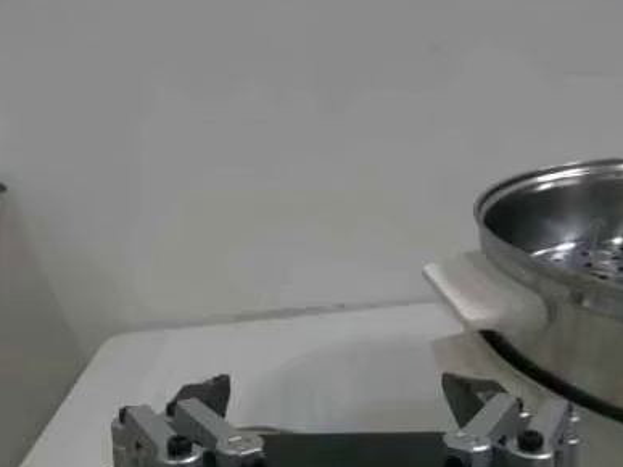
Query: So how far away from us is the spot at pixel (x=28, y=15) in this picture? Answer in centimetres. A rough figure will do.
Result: Estimated at 61 centimetres.
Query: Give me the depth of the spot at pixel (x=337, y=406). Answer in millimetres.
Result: The depth is 525 millimetres.
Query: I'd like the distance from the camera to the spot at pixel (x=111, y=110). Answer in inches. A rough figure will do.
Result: Maybe 25 inches.
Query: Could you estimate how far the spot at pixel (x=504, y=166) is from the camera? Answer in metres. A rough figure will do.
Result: I'd say 0.66 metres.
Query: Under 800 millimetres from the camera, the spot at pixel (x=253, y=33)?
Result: yes
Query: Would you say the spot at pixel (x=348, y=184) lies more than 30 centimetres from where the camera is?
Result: yes
